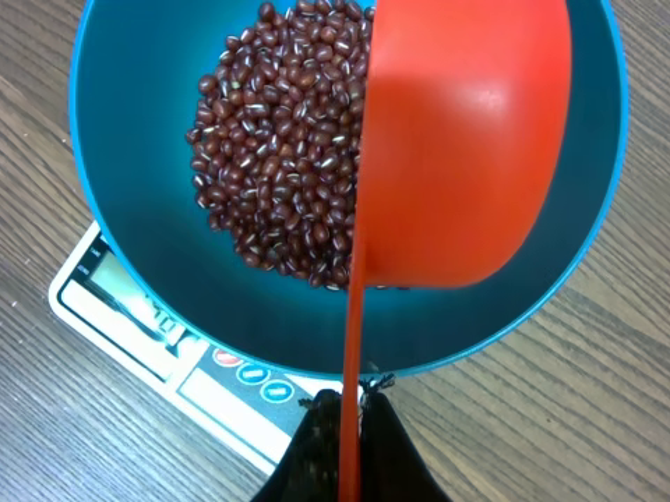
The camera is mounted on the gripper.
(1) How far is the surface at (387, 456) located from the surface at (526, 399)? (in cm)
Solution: Just about 20.0 centimeters.
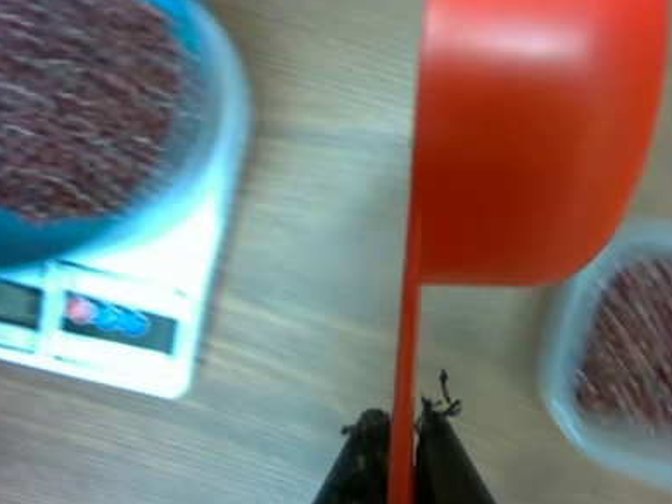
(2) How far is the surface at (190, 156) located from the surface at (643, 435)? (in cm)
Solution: Just about 27.8 centimeters.
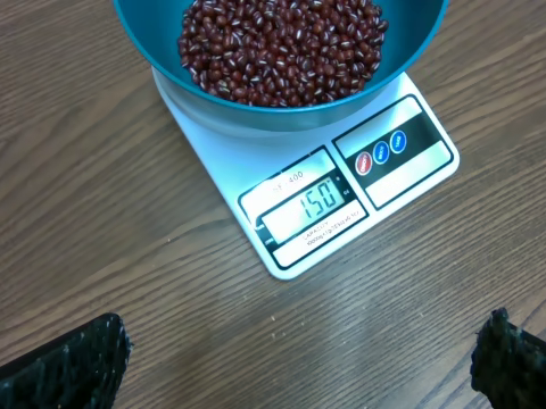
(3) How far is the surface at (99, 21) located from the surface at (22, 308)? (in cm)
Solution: Just about 21.7 centimeters.
